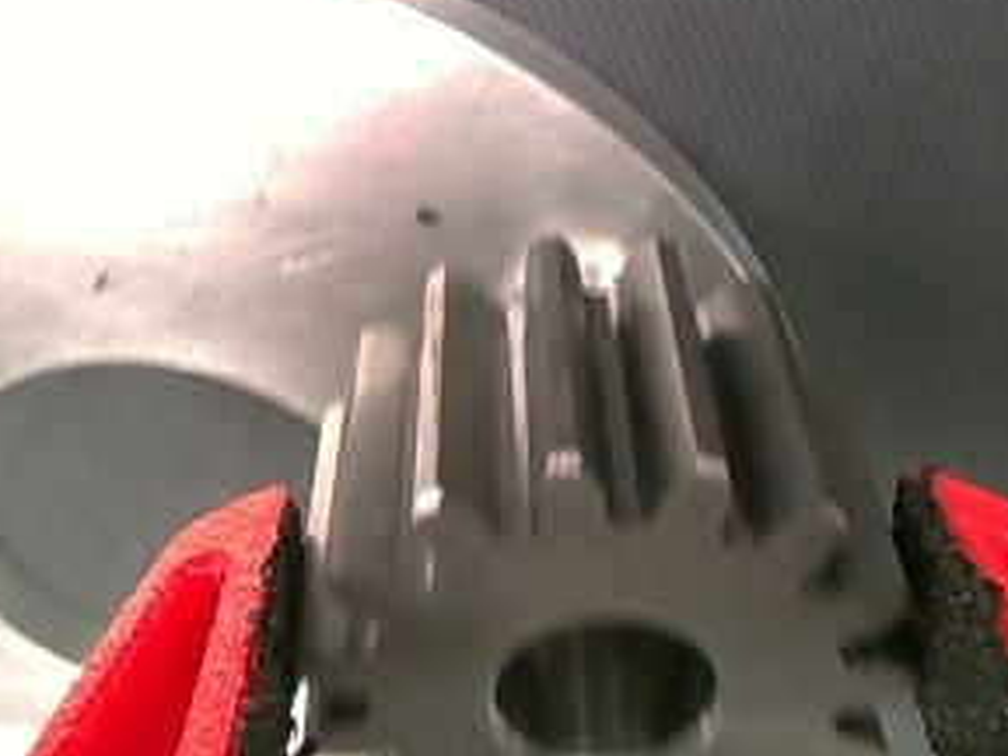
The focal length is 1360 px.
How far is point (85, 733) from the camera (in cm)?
7.1
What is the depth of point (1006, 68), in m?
0.118
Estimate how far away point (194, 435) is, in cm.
14.2
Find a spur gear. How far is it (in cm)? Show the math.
Location: (607, 600)
Edge pixels: (316, 552), (890, 552)
Size in pixels = 890 - 316 = 574 px
Physical size ~ 3.6 cm
Depth = focal length * physical size / size in pixels = 1360 * 3.6 / 574 = 8.5 cm
